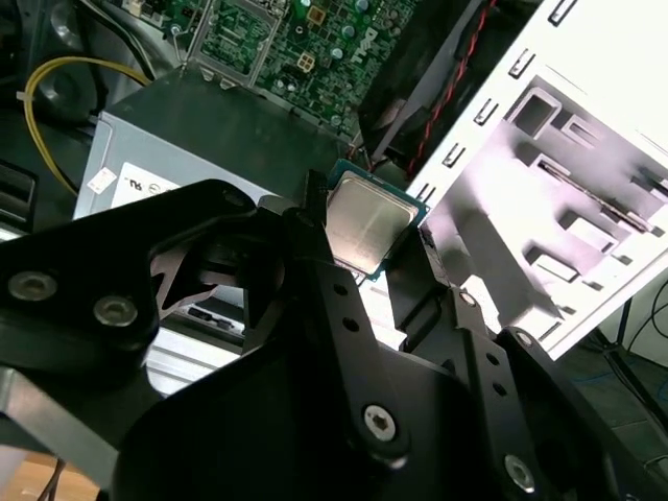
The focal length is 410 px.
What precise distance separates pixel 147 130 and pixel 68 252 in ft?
0.46

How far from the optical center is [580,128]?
32.5 centimetres

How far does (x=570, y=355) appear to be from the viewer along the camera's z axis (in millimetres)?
1690

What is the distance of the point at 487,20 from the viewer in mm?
168

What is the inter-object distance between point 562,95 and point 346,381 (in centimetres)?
35.5

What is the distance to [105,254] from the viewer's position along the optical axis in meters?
0.07

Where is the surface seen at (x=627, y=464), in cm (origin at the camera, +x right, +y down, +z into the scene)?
(6.0, 4.4, 8.4)

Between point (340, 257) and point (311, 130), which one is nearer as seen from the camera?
point (340, 257)

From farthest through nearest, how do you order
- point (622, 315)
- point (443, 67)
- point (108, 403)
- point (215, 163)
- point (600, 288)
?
point (622, 315)
point (600, 288)
point (215, 163)
point (443, 67)
point (108, 403)

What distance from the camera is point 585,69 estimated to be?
0.32m

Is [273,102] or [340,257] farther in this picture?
[273,102]

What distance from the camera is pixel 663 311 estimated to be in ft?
4.70

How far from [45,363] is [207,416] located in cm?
2.5

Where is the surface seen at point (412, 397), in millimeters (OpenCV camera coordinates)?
(15, 29, 79)

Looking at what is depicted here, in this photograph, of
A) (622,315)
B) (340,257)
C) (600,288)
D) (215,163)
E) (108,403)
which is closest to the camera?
(108,403)

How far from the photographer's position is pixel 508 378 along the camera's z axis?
8.9 cm

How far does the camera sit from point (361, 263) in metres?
0.16

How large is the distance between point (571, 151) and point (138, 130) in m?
0.34

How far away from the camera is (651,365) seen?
1685mm

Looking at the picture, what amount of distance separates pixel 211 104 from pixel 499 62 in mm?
173

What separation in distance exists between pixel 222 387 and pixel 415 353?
68mm

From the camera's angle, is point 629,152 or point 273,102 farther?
point 629,152

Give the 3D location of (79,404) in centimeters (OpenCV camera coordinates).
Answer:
(-3.7, 2.3, 6.0)
